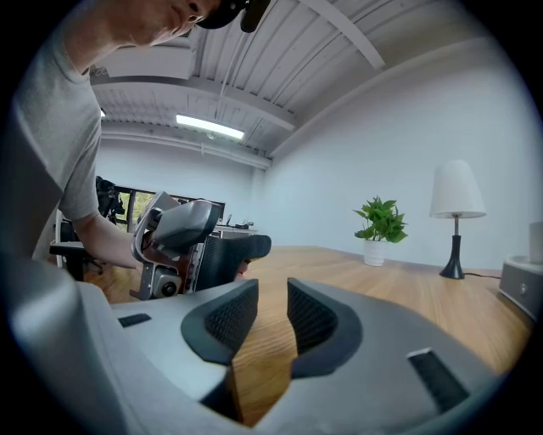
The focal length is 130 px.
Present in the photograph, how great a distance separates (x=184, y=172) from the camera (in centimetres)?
276.2

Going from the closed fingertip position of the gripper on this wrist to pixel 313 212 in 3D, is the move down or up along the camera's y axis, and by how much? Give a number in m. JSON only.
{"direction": "up", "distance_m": 0.090}

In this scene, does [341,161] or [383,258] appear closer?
[383,258]

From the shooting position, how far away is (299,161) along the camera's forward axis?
6.812 ft

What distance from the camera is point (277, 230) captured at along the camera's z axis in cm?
246.1

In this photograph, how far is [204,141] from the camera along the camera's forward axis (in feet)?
8.352

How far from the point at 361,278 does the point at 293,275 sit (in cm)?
19.8

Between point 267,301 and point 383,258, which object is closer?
point 267,301

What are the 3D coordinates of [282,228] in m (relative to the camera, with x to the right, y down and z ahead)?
(0.169, 0.228, 2.307)

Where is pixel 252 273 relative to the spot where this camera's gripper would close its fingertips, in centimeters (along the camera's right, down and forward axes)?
(-4.6, 9.6, 20.7)

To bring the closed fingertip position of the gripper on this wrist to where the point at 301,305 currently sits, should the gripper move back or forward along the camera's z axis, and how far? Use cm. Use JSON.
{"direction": "back", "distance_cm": 2.2}

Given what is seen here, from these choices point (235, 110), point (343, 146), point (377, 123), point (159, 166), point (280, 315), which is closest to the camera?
point (280, 315)

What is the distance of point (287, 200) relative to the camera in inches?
89.24

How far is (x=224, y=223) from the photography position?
330.4cm

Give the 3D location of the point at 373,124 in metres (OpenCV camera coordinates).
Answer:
(1.053, -0.950, 0.956)

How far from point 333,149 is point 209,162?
2.959 meters

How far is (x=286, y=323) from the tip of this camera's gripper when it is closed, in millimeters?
99

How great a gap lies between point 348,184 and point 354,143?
0.492 meters

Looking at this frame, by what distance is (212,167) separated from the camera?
120.90 inches

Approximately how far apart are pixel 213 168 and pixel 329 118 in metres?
2.866

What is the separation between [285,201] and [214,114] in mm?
2265

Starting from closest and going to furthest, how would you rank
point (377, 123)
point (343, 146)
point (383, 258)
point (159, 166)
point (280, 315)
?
point (280, 315) → point (383, 258) → point (377, 123) → point (343, 146) → point (159, 166)

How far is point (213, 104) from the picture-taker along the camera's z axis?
1770 mm

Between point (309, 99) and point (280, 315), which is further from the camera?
point (309, 99)

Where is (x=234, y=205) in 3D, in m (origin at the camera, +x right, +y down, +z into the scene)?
(-1.043, -0.284, 3.407)

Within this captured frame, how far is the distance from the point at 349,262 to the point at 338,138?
1.560 meters

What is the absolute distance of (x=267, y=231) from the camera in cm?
278.3
